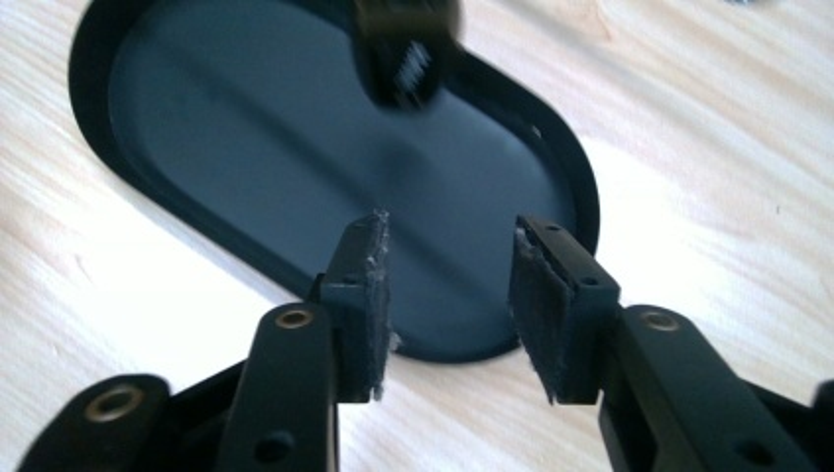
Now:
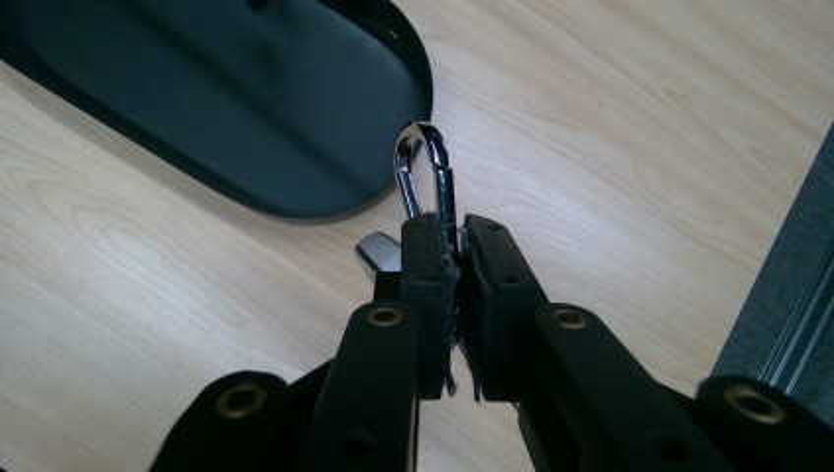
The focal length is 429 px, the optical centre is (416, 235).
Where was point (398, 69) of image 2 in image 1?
[541, 171]
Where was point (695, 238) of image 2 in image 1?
out of view
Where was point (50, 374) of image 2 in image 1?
out of view
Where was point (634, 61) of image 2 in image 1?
[818, 155]
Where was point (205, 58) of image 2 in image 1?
[327, 161]
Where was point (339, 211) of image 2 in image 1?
[477, 340]
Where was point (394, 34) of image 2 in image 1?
[537, 131]
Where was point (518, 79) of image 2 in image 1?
[678, 180]
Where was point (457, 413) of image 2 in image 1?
out of view
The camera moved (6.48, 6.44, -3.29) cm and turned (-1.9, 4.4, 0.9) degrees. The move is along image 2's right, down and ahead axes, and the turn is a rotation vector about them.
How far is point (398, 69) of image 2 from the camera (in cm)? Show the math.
In image 1: (541, 171)
Lens distortion: small
Without the rotation = (541, 171) rotated by (1.9, -4.4, -0.9) degrees = (505, 156)
Parallax in x = 505 − 398 = 107 px
Pixels from centre = 505 − 416 = 89 px
Depth = (focal length × move right − pixels from centre × move ahead) ÷ parallax = (429 × 6.48 − 89 × (-3.29)) ÷ 107 = (2779.92 − (-292.81)) ÷ 107 = 3072.73 ÷ 107 = 28.7 cm
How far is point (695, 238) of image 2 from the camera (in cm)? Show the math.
In image 1: out of view, so can't triangulate
Depth ≈ 29.5 cm
